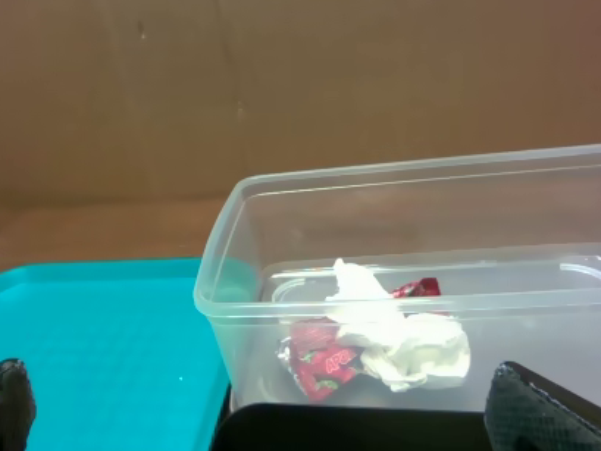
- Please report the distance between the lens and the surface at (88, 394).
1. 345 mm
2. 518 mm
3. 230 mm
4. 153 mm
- 1
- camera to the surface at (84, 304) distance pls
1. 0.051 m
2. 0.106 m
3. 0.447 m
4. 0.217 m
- 3
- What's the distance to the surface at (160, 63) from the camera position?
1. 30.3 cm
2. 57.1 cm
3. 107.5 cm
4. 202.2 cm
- 2
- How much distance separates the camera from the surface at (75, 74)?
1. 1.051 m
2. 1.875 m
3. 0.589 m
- 3
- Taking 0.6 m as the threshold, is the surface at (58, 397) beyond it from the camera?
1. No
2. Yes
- 1
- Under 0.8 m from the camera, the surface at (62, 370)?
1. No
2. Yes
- 2
